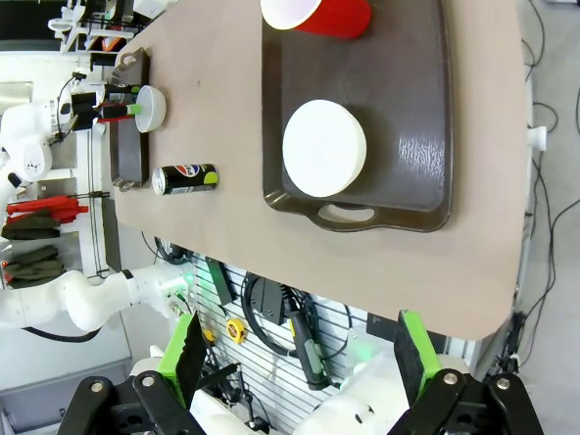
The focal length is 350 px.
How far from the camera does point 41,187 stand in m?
3.665

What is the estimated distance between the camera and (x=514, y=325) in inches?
39.40

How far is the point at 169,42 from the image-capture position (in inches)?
29.87

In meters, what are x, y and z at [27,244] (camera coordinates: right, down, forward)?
(-3.194, 0.322, 3.494)

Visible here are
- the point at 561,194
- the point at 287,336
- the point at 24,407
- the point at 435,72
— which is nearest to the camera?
the point at 435,72

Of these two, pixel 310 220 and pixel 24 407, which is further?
pixel 24 407

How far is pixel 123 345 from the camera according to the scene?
421.5 centimetres

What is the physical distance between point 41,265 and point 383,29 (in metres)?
4.567

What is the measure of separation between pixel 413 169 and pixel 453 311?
0.169 m

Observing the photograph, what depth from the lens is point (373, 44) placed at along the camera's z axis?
1.287 feet

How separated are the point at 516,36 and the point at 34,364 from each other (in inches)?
194.06

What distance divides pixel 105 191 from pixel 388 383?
15.199 ft

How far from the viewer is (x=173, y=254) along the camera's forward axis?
1077mm

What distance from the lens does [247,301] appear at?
86.2 centimetres

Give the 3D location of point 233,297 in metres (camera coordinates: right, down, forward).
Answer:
(-0.151, 0.213, 0.927)

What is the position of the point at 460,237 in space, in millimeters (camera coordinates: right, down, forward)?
(185, 22, 355)

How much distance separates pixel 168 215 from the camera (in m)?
0.837

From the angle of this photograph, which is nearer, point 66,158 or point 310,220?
point 310,220

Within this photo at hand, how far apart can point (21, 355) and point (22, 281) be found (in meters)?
0.906

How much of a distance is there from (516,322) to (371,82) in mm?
1049

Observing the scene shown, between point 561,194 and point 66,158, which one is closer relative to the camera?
point 561,194

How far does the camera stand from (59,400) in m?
3.471

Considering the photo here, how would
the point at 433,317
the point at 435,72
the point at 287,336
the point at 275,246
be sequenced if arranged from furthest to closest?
the point at 287,336 → the point at 275,246 → the point at 433,317 → the point at 435,72
